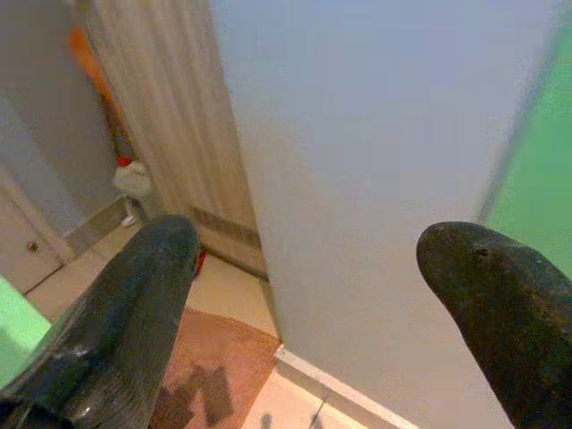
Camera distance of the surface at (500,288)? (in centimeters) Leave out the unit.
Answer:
7.1
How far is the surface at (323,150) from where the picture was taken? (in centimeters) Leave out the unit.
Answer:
34.0
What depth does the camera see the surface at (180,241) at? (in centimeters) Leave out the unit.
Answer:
8.7
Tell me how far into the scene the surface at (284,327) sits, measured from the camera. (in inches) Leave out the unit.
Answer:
26.9
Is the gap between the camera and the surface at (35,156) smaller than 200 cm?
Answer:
Yes.
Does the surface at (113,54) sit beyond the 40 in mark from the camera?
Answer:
No.
